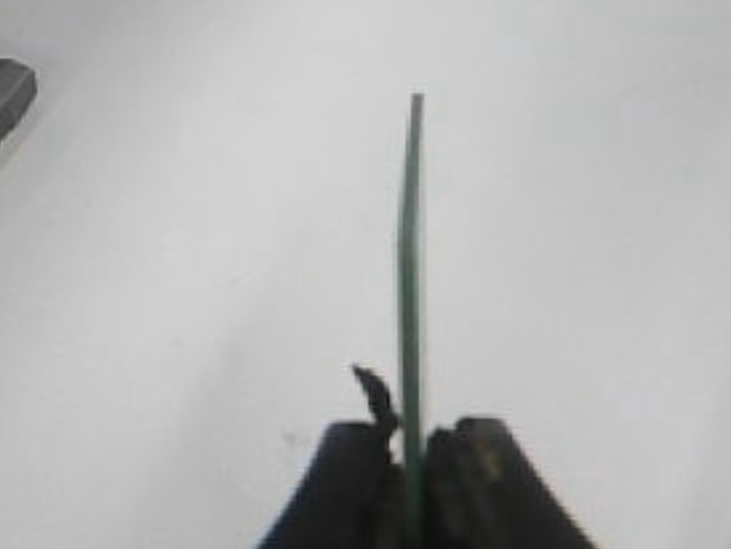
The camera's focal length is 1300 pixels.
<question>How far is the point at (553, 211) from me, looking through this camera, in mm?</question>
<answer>358</answer>
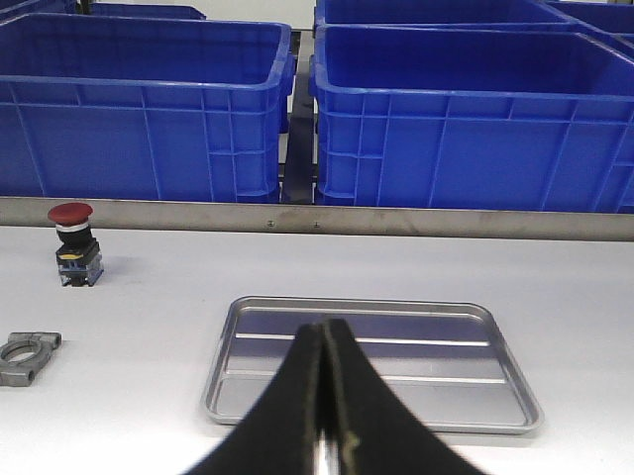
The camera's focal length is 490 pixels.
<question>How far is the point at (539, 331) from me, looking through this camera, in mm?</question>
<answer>440</answer>
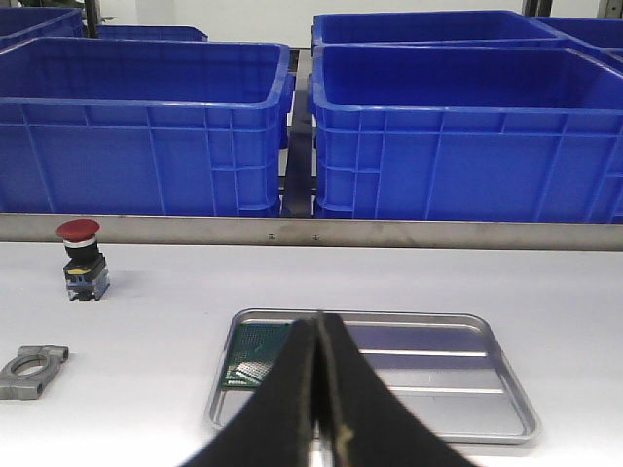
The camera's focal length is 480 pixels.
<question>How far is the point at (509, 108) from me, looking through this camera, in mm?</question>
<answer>532</answer>
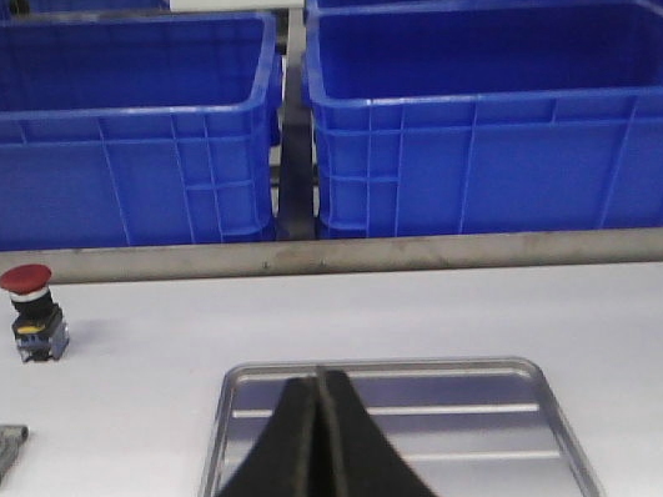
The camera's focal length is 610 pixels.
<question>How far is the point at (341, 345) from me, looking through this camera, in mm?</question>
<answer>513</answer>
